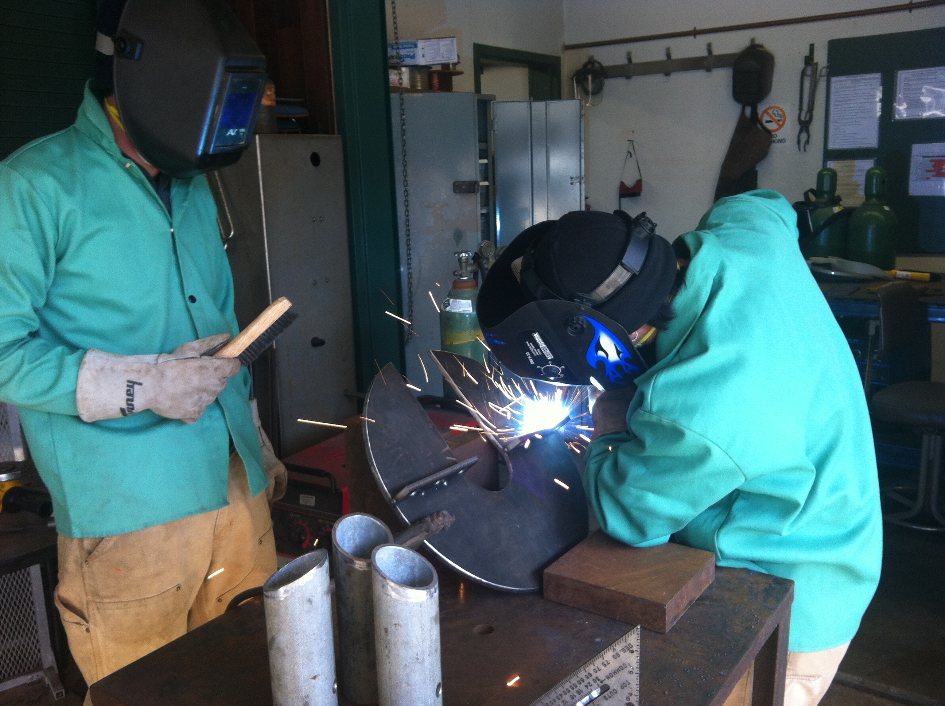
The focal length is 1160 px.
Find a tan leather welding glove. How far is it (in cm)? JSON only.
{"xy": [153, 381], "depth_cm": 203.7}
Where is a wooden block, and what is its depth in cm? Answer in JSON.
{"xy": [631, 580], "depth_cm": 177.8}
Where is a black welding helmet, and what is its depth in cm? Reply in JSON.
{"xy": [576, 298], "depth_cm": 175.3}
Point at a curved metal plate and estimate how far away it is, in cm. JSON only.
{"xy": [479, 512], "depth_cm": 191.2}
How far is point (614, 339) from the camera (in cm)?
176.9
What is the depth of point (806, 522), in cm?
181.2
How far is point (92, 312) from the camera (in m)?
2.089
